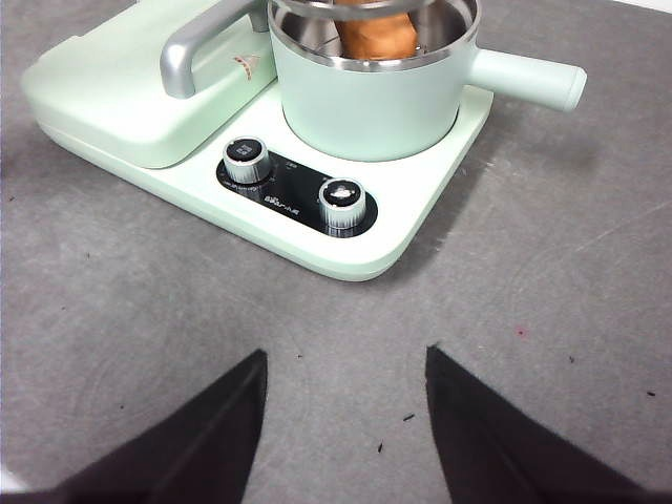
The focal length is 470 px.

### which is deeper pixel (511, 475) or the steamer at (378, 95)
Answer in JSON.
{"answer": "steamer at (378, 95)"}

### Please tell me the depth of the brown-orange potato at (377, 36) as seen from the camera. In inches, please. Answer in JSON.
{"answer_in": 13.5}

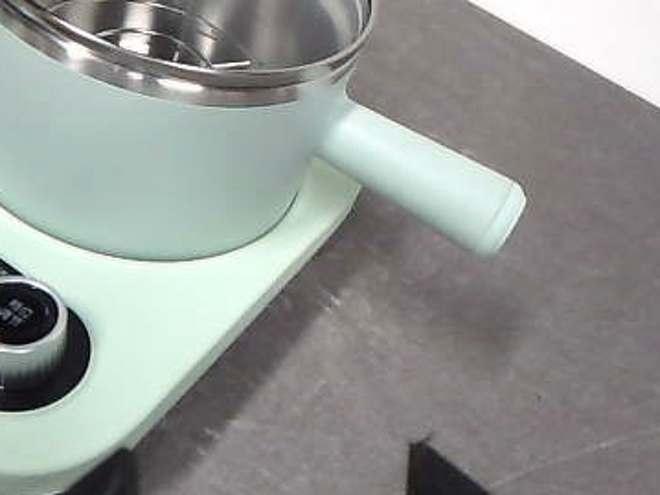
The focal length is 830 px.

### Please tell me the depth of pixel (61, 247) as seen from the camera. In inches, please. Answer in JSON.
{"answer_in": 12.2}

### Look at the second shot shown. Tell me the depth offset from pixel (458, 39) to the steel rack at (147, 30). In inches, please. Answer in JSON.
{"answer_in": -11.2}

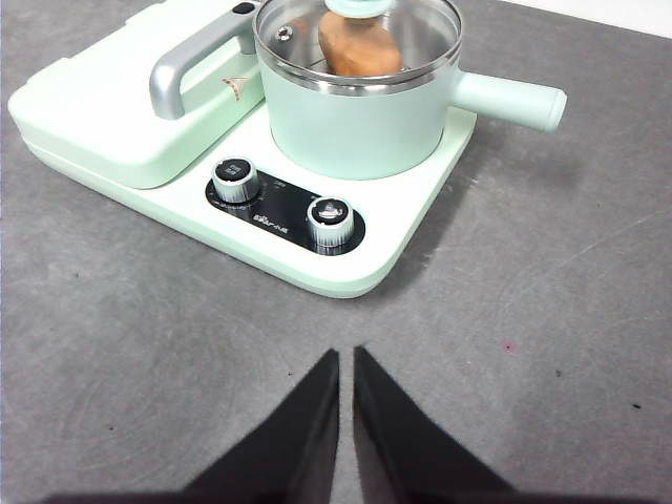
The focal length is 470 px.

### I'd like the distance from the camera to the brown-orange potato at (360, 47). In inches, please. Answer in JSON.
{"answer_in": 14.1}

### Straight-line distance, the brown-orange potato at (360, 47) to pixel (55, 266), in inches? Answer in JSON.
{"answer_in": 12.0}

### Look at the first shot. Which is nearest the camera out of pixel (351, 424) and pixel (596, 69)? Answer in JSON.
{"answer": "pixel (351, 424)"}

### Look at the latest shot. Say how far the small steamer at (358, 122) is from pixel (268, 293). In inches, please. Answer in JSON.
{"answer_in": 5.9}

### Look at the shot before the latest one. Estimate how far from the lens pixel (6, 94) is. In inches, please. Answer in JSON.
{"answer_in": 11.1}

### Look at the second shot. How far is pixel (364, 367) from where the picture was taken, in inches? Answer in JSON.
{"answer_in": 15.6}

